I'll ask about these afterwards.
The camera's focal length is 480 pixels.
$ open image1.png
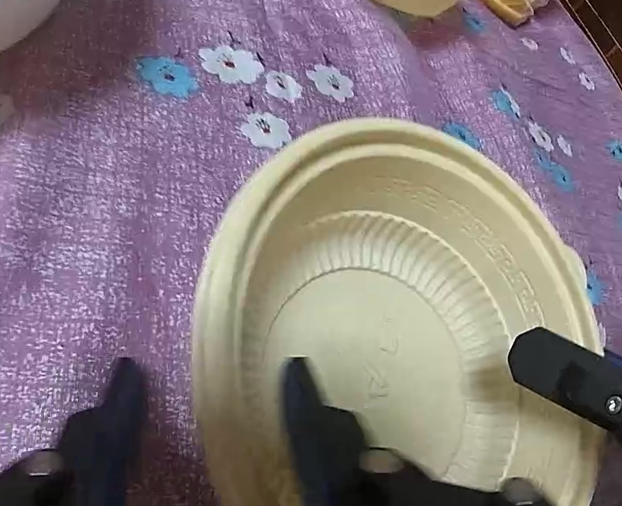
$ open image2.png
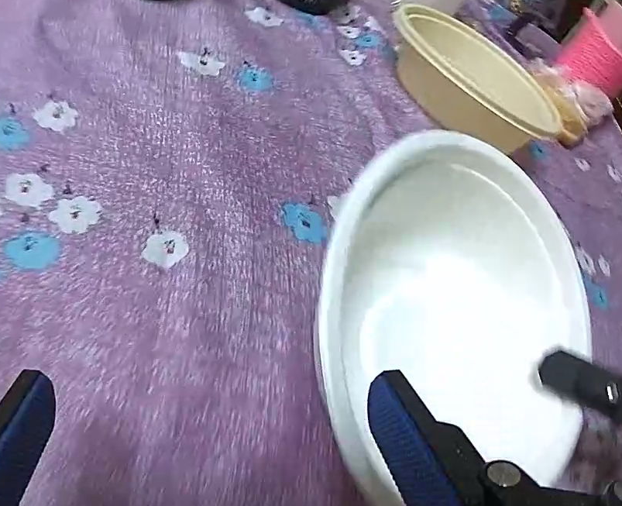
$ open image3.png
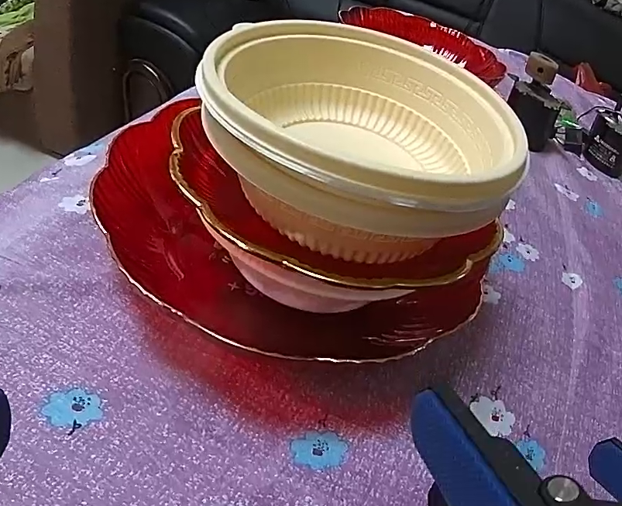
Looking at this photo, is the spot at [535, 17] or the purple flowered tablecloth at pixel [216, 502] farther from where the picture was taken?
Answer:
the spot at [535, 17]
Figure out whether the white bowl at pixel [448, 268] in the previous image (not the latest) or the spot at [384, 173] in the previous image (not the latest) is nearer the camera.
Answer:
the spot at [384, 173] in the previous image (not the latest)
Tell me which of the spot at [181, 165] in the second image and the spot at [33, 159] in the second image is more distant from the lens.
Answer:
the spot at [181, 165] in the second image
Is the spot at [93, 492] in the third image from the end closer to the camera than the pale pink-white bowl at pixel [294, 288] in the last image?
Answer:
yep
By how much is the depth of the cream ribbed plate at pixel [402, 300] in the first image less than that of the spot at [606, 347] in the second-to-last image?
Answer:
13.4 cm
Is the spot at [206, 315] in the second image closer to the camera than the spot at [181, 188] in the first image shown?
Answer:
nope
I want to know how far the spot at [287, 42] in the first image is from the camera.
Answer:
20.8 cm
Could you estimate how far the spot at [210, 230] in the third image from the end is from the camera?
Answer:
14.8 cm
